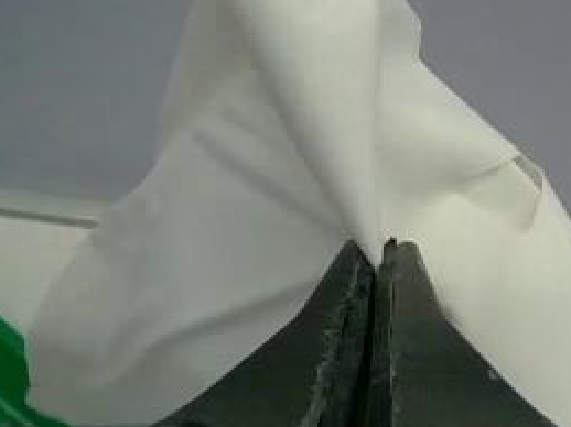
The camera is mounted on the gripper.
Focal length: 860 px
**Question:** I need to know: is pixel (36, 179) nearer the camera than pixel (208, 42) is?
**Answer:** no

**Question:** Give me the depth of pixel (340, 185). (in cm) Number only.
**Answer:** 14.1

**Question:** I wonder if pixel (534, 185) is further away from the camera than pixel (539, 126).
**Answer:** no

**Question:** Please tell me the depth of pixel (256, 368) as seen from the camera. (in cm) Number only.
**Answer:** 9.5

